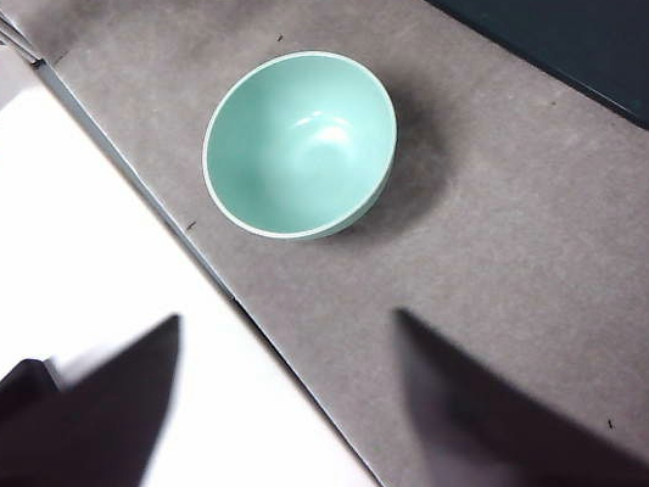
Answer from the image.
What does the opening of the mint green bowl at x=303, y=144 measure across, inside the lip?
11.3 cm.
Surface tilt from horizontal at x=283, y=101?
65 deg.
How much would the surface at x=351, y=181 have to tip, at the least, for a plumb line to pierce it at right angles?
16 deg.
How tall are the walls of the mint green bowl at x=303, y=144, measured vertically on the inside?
5.2 cm.
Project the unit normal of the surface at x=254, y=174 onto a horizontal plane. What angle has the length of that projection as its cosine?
34 deg.
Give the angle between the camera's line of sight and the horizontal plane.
69 deg.
